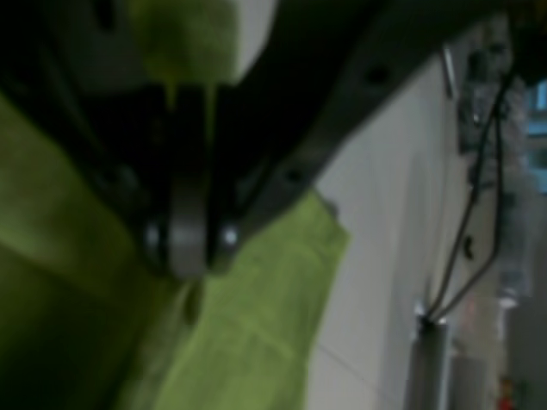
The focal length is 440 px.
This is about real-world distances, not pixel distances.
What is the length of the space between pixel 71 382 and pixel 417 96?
0.54m

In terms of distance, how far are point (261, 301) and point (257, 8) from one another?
0.17 metres

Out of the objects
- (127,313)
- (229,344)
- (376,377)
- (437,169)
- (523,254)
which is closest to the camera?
(127,313)

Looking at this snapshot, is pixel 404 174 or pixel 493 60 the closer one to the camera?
pixel 404 174

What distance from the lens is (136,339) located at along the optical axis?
17.1 centimetres

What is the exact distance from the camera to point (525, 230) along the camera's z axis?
1159 mm

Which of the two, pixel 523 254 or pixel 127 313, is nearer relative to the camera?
pixel 127 313

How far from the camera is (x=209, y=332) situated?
21.6cm

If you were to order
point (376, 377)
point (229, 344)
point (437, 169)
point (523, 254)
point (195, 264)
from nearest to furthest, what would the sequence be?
point (195, 264)
point (229, 344)
point (376, 377)
point (437, 169)
point (523, 254)

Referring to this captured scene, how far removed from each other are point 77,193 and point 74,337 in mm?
50

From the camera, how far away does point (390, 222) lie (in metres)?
0.50

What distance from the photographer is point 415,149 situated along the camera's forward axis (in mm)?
585

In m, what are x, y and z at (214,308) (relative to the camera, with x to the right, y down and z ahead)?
(-0.029, 0.053, 0.220)

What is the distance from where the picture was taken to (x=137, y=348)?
0.561 feet

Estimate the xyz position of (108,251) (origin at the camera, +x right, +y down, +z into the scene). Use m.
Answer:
(-0.061, 0.018, 0.158)

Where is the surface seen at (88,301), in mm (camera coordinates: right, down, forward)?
(-66, 36, 152)

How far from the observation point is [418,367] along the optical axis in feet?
1.86

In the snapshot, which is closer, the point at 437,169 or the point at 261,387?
the point at 261,387

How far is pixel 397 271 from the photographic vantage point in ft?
1.71

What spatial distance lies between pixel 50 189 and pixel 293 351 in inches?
7.65

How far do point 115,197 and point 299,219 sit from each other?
0.22 metres

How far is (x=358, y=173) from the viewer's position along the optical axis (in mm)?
419

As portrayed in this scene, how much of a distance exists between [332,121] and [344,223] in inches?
12.83
